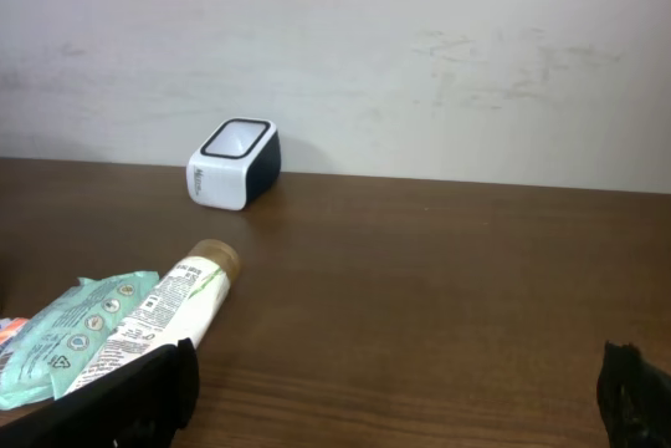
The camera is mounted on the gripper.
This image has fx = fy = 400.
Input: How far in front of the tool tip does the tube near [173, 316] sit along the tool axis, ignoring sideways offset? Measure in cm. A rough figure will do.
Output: 17 centimeters.
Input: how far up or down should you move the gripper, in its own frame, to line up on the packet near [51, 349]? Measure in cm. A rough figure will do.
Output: Down: 12 centimeters.
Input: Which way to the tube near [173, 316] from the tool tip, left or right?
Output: Left.
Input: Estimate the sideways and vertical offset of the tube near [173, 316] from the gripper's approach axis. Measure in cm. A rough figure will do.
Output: Left: 16 centimeters; down: 12 centimeters.
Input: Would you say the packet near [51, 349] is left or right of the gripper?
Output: Left.
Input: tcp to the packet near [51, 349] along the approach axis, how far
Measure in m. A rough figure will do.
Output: 0.14 meters.
